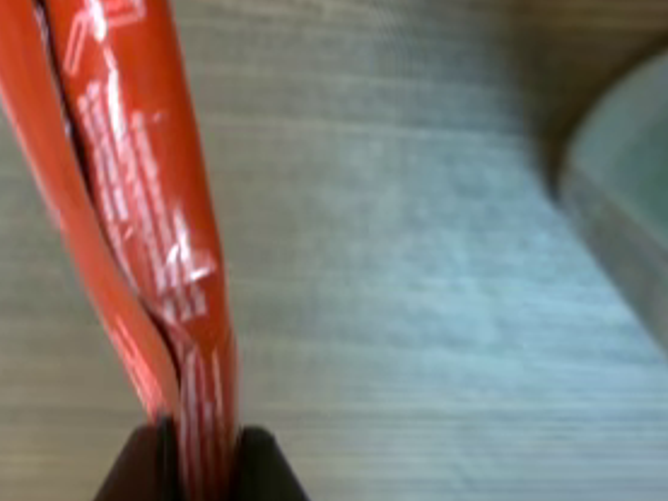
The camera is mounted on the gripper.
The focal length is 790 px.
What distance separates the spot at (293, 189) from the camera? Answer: Approx. 18.5 centimetres.
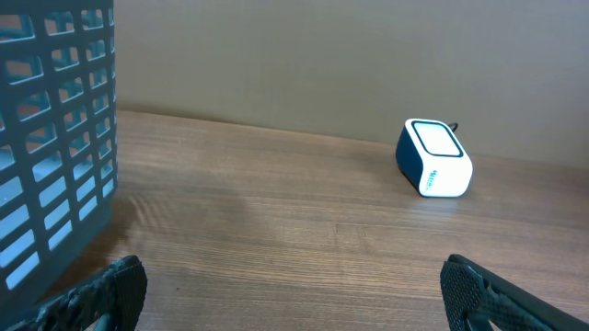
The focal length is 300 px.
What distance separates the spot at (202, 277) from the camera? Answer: Approx. 29.0 centimetres.
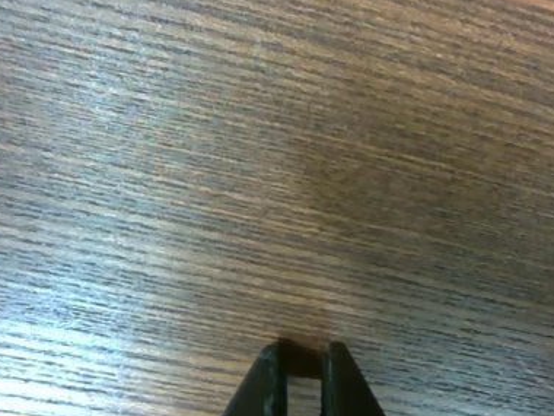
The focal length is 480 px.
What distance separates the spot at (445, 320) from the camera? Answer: Approx. 10.1 centimetres.
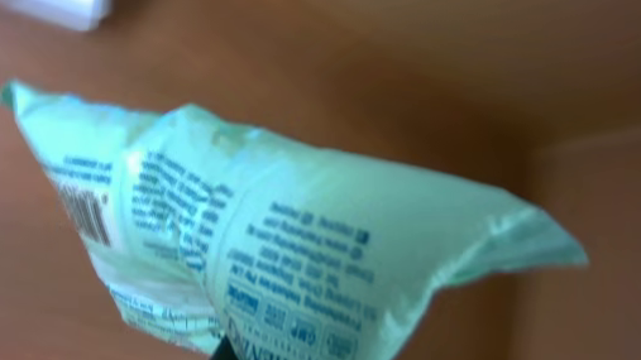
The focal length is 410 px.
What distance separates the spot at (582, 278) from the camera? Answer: Approx. 67.0 centimetres.
